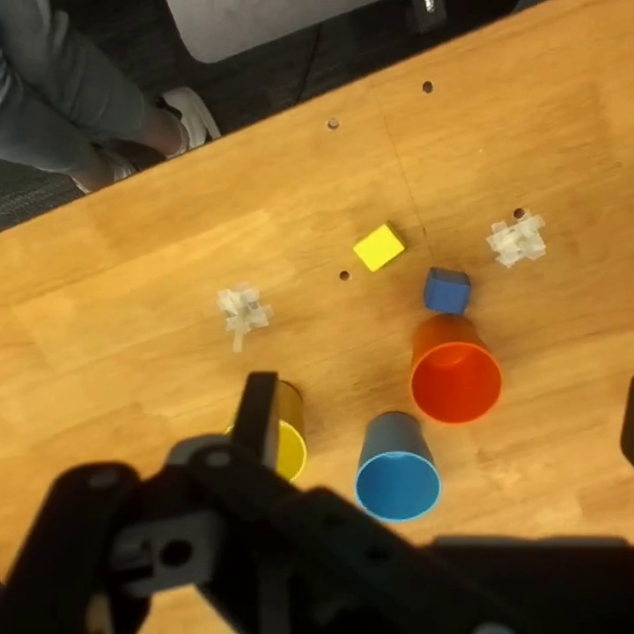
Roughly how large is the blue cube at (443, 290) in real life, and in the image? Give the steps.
True size ≈ 3.9 cm
Endpoints: (424, 287), (469, 295)
Size in pixels = √((469 - 424)² + (295 - 287)²) = 46 px
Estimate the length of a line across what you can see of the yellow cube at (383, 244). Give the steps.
True size ≈ 3.6 cm
Endpoints: (362, 260), (397, 234)
Size in pixels = √((397 - 362)² + (260 - 234)²) = 44 px
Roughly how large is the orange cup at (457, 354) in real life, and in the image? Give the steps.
True size ≈ 9.5 cm
Endpoints: (452, 423), (461, 317)
Size in pixels = √((461 - 452)² + (423 - 317)²) = 106 px
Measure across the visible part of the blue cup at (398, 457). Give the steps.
True size ≈ 10.1 cm
Endpoints: (398, 412), (398, 521)
Size in pixels = 521 - 412 = 109 px
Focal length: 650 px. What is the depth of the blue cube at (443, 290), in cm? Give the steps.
Distance = focal length × true size / size in pixels = 650 × 3.9 / 46 = 55.1 cm
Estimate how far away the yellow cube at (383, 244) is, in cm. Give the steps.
Distance = focal length × true size / size in pixels = 650 × 3.6 / 44 = 53.2 cm
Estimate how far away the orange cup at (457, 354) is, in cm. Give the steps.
Distance = focal length × true size / size in pixels = 650 × 9.5 / 106 = 58.3 cm
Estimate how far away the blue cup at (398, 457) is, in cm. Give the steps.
Distance = focal length × true size / size in pixels = 650 × 10.1 / 109 = 60.2 cm
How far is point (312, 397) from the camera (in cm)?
63.7
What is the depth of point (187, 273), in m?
0.591
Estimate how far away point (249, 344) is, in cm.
61.8
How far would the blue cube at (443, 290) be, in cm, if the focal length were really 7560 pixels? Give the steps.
Distance = focal length × true size / size in pixels = 7560 × 3.9 / 46 = 641.0 cm
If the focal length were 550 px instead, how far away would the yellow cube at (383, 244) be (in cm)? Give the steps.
Distance = focal length × true size / size in pixels = 550 × 3.6 / 44 = 45.0 cm
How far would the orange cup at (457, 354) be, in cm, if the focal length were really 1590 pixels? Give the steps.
Distance = focal length × true size / size in pixels = 1590 × 9.5 / 106 = 142.5 cm
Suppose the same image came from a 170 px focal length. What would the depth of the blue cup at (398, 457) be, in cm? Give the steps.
Distance = focal length × true size / size in pixels = 170 × 10.1 / 109 = 15.8 cm
